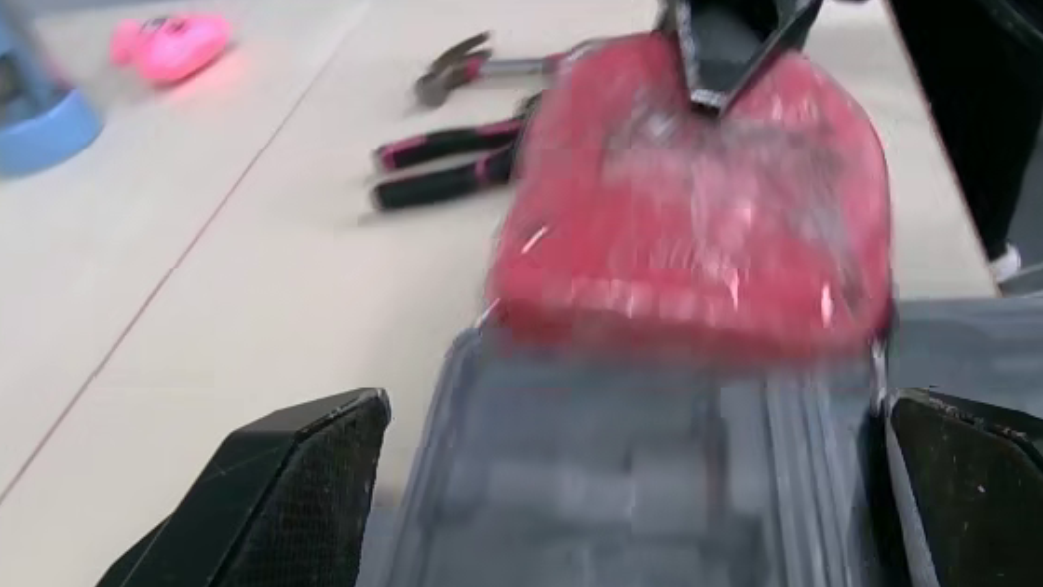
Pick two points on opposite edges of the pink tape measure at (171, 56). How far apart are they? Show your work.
Actual size ≈ 4.8 cm
Opposite edges: (167, 18), (174, 82)
Apparent size = √((174 − 167)² + (82 − 18)²) = 64 px
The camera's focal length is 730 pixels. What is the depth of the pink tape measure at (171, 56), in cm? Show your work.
Distance = focal length × actual size ÷ apparent size = 730 × 4.8 ÷ 64 = 54.8 cm
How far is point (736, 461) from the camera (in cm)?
22.8
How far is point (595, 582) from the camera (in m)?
0.216
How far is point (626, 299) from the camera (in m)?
0.108
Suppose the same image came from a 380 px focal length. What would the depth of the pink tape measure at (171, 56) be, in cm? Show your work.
Distance = focal length × actual size ÷ apparent size = 380 × 4.8 ÷ 64 = 28.5 cm
